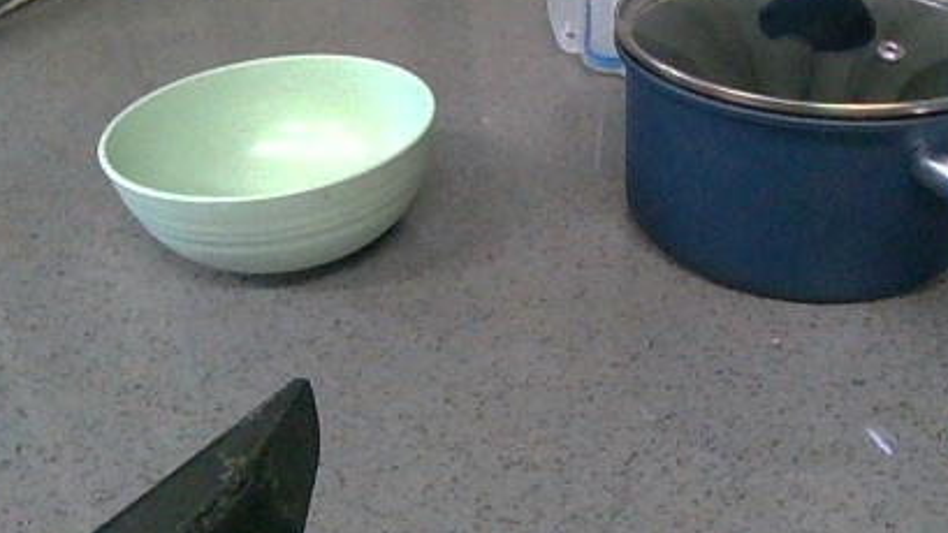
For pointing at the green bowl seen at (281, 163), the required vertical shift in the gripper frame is down.
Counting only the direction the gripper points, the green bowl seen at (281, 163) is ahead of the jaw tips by 31.6 centimeters.
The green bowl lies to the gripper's left.
